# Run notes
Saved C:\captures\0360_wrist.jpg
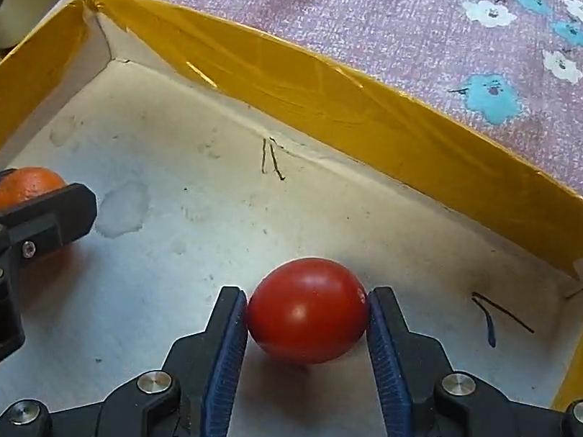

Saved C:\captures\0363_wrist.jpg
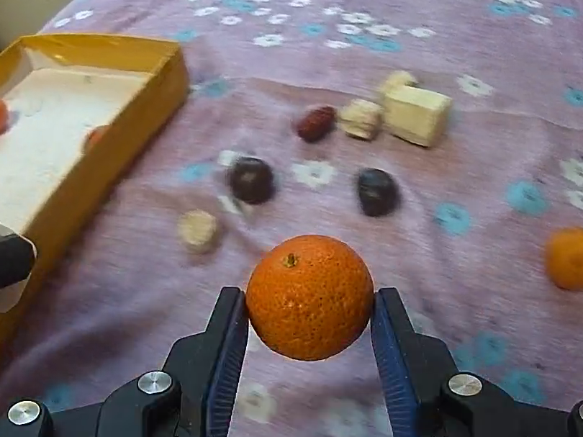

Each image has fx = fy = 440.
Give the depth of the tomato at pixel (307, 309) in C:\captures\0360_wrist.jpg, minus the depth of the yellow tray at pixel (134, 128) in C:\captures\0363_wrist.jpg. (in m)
-0.187 m
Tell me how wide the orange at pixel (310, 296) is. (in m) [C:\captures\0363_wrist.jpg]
0.034 m
